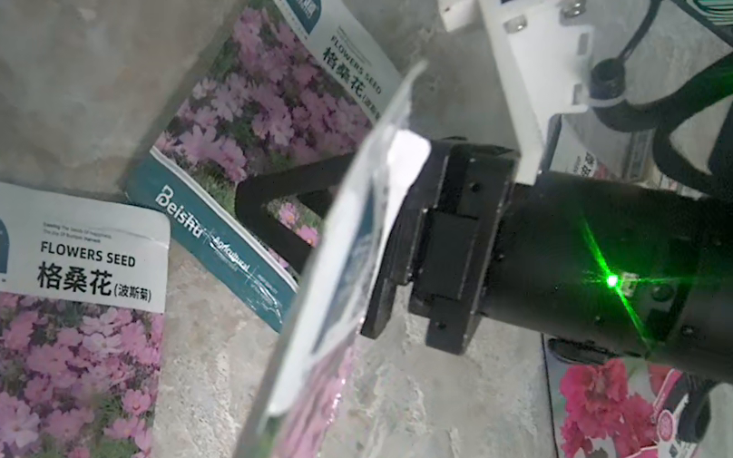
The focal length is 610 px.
[INFO] camera-to-surface at column 48, row 399 distance: 221 millimetres
[INFO] the surface at column 600, row 207-to-surface at column 366, row 86 depth gap: 139 millimetres
[INFO] measured depth of the surface at column 81, row 122: 252 millimetres
